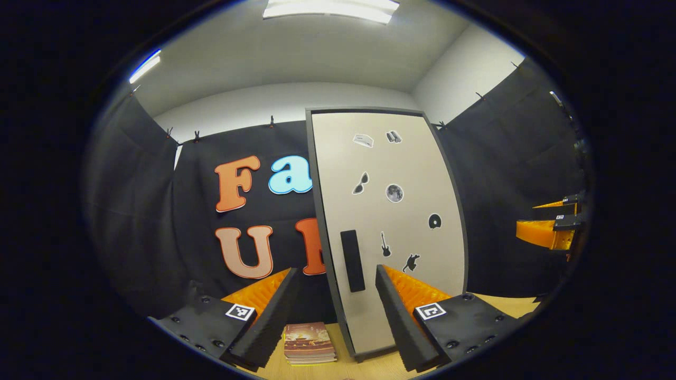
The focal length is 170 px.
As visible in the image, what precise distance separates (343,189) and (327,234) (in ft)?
0.357

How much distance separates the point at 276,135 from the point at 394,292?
1.029 metres

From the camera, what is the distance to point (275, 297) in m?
0.083

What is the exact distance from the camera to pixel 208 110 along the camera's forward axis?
102.4 cm

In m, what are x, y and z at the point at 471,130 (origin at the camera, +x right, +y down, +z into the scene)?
(0.827, -0.430, 0.725)

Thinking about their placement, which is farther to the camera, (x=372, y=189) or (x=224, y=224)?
(x=224, y=224)

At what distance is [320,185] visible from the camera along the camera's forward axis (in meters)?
0.350

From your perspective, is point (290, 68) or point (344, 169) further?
point (290, 68)

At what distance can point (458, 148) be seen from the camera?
0.710 meters

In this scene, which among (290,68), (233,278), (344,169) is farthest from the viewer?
(290,68)

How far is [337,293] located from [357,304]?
5.7 centimetres

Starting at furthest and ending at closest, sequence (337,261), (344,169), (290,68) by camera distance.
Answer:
(290,68) → (344,169) → (337,261)

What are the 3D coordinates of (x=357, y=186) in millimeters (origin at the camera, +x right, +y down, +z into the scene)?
(43, -12, 353)

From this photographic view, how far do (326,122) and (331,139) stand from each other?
66 millimetres

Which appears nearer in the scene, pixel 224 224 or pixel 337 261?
pixel 337 261

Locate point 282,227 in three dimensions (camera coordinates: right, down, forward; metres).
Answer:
(-0.249, 0.187, 0.732)

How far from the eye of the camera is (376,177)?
1.188 ft

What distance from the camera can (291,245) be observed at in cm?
71.2

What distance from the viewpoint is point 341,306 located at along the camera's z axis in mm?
275

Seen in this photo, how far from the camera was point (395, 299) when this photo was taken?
0.079m

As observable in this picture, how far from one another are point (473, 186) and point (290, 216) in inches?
37.19

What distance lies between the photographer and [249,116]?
106.7cm

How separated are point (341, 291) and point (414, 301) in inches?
10.51
